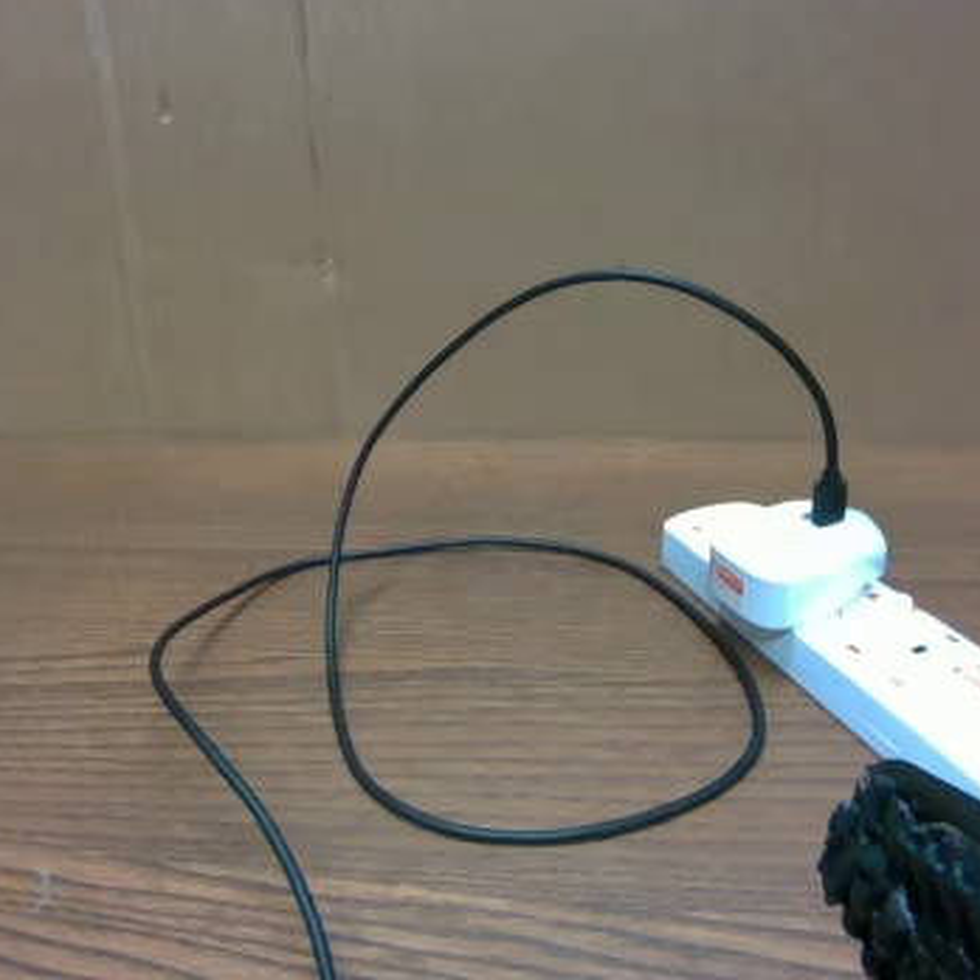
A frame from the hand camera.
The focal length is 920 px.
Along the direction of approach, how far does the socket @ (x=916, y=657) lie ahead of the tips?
22.1 cm
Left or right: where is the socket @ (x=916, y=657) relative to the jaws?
right
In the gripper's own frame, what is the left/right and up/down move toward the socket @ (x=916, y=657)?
right 19.4 cm, down 14.3 cm
